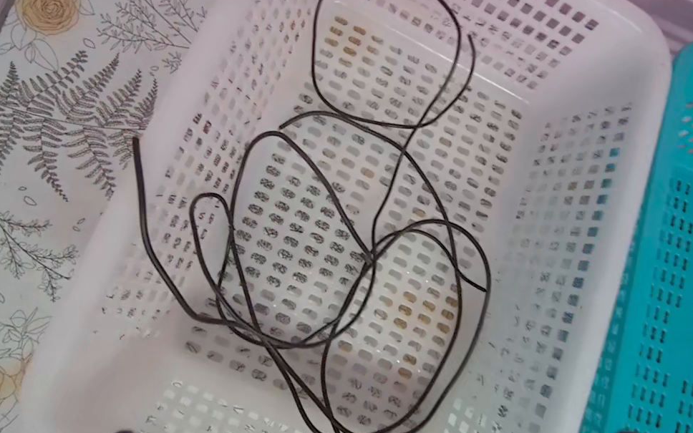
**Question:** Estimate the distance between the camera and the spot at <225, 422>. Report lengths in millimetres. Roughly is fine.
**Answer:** 305

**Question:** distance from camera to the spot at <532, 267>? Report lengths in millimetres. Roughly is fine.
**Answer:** 321

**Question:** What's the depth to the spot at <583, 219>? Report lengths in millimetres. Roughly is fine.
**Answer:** 294

